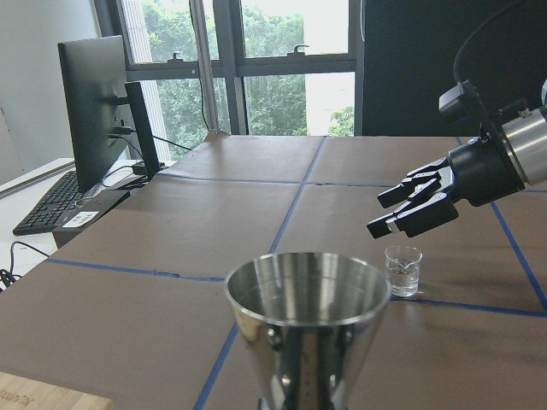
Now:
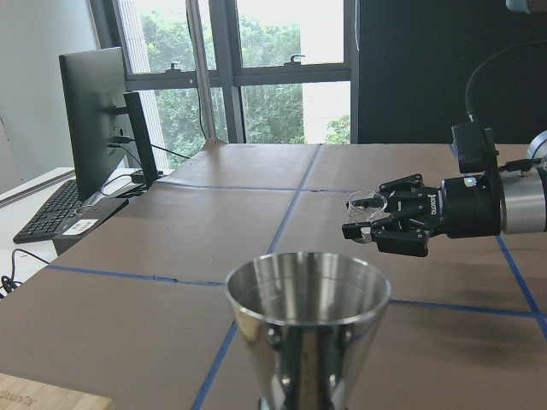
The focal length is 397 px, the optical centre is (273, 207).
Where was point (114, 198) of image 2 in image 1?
[115, 190]
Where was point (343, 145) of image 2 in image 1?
[347, 137]
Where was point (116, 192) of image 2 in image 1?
[117, 184]
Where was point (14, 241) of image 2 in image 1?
[14, 233]
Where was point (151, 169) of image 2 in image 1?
[153, 161]
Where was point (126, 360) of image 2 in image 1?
[126, 357]
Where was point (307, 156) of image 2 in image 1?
[311, 149]
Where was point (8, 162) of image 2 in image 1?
[8, 153]
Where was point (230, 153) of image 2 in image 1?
[233, 145]
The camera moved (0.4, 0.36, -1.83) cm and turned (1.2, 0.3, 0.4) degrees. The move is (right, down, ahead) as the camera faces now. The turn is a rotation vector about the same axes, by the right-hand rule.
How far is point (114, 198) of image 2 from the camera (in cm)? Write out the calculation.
Same point in image 1: (115, 190)
Lens distortion: small
Corrected for the turn = (115, 190) rotated by (-1.2, -0.3, -0.4) degrees = (113, 199)
Shift in x = 113 - 114 = -1 px, too small to triangulate
Estimated depth ~ 110.0 cm
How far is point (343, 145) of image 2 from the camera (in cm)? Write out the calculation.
Same point in image 1: (347, 137)
Lens distortion: small
Corrected for the turn = (347, 137) rotated by (-1.2, -0.3, -0.4) degrees = (344, 145)
Shift in x = 344 - 343 = 1 px, too small to triangulate
Estimated depth ~ 130.0 cm
